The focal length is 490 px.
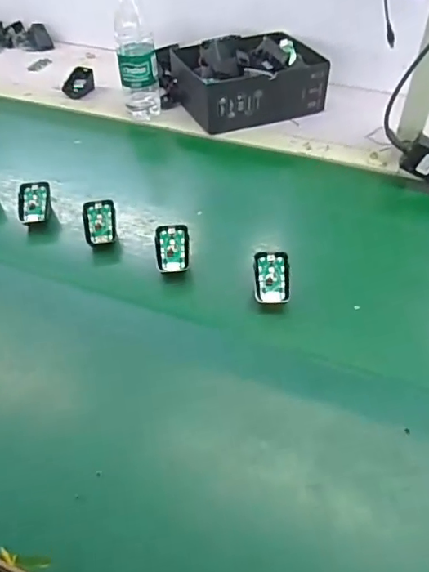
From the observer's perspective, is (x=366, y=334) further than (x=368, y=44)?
No

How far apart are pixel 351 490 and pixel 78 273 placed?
0.45 m

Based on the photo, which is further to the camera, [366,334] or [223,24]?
[223,24]

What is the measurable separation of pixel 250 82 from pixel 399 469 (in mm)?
664

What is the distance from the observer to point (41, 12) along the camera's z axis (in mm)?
1188

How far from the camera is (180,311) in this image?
2.180 ft

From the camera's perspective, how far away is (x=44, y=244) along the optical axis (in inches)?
28.02

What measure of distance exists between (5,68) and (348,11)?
749 mm

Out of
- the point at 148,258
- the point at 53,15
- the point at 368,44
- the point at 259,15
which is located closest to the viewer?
the point at 148,258

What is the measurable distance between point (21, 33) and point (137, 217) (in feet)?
2.51

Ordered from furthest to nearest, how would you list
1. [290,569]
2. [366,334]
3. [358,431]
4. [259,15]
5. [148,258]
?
[259,15], [366,334], [148,258], [358,431], [290,569]

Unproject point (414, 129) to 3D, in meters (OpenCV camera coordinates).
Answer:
(0.299, -0.233, 0.741)

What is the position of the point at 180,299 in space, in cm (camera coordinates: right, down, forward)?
(-4.6, 1.9, 66.9)

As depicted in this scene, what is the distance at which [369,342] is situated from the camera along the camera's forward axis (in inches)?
32.28

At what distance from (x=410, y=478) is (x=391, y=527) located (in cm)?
4.8

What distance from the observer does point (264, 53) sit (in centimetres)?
93.6

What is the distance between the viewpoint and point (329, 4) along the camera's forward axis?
92.1cm

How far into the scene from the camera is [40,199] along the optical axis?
72.7 cm

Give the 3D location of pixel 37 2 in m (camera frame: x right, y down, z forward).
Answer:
(-0.416, -0.669, 1.177)

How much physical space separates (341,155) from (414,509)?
584 mm

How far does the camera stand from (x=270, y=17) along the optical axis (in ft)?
3.29

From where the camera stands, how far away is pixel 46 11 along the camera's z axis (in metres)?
1.18
